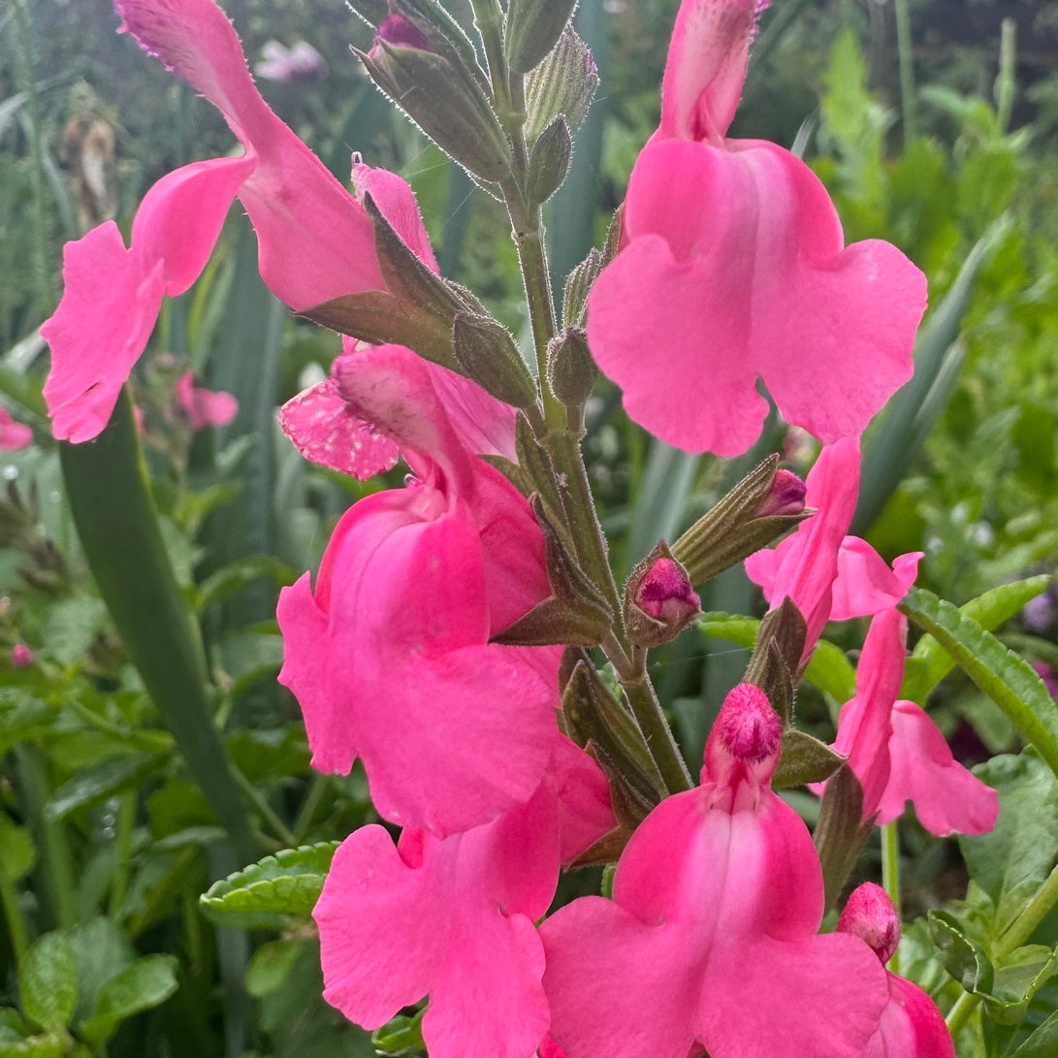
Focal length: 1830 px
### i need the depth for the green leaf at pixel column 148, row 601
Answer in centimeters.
21.4 cm

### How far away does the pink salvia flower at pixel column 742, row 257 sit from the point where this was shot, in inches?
4.5 in

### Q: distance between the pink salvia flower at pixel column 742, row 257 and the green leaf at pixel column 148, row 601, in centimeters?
12.1 cm

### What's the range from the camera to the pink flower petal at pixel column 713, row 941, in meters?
0.117 m

